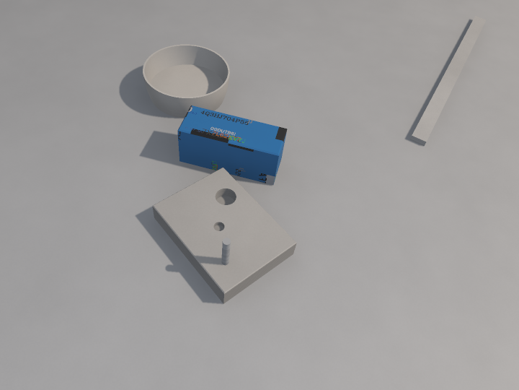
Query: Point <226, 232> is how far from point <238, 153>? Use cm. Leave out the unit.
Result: 5
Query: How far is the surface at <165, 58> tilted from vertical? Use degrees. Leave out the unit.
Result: 7
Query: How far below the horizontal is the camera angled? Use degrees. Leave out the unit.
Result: 52
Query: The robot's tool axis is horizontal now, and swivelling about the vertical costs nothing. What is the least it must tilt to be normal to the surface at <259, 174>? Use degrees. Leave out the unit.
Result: 0
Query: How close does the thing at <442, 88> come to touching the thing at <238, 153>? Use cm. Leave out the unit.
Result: 10
